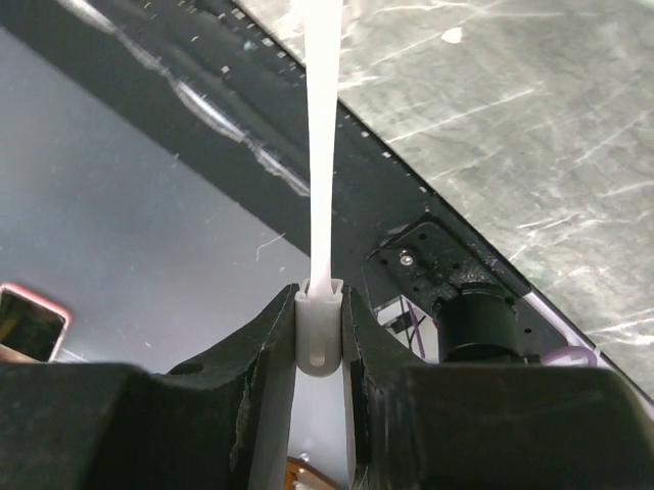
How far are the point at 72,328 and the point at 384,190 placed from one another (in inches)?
16.72

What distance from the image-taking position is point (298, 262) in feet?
1.152

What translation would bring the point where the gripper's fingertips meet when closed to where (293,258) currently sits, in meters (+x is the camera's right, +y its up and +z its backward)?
(-0.030, 0.005, -0.200)

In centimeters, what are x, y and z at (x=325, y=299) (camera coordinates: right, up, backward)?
(-0.3, -1.8, -12.7)

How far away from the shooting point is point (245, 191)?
0.311 metres

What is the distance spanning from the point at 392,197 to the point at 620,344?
25.8 centimetres

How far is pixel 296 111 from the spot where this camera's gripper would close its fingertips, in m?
0.159

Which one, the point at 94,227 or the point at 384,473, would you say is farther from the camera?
the point at 94,227

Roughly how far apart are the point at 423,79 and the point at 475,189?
87 millimetres

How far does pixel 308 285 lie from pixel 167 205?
244 millimetres

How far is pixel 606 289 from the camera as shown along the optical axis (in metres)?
0.322

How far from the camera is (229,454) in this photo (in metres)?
0.058

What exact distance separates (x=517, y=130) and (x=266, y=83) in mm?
163

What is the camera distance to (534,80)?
23.3cm

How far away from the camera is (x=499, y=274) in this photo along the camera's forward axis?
329 millimetres

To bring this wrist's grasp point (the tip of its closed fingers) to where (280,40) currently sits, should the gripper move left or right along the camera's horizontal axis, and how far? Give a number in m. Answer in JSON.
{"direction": "left", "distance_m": 0.027}

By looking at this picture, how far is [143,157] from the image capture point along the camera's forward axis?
30.7 centimetres

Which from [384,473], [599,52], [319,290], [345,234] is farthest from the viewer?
[345,234]

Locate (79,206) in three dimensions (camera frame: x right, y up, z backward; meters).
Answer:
(-0.225, 0.032, -0.351)

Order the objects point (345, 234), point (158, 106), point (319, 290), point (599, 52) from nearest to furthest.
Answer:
point (319, 290) < point (599, 52) < point (158, 106) < point (345, 234)

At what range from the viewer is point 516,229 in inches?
11.78

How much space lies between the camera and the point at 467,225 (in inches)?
12.00

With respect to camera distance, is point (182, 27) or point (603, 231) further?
point (603, 231)

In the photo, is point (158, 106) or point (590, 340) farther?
point (590, 340)

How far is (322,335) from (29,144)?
323 mm

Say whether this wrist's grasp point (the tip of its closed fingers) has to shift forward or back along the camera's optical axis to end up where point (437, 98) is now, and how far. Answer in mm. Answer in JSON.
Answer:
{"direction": "forward", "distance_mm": 99}

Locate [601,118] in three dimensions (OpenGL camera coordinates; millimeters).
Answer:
(162, 75, -241)
